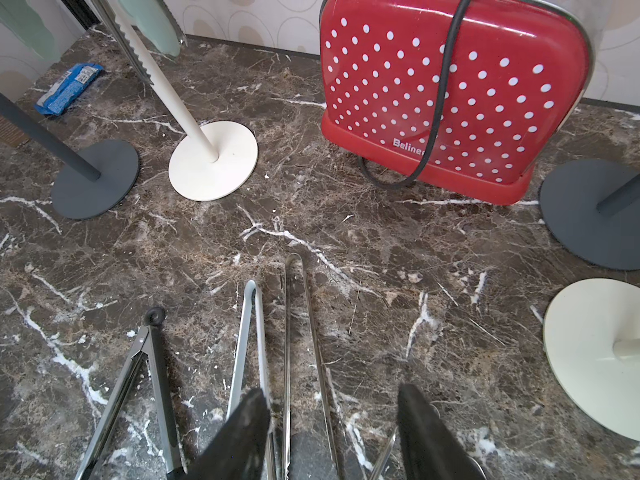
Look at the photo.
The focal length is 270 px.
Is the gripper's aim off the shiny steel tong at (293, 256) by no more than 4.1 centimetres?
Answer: No.
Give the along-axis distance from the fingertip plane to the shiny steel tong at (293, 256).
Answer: Approximately 0.241 metres.
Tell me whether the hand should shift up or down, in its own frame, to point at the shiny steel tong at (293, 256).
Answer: Down.
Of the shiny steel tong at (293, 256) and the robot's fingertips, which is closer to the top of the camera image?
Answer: The shiny steel tong at (293, 256).
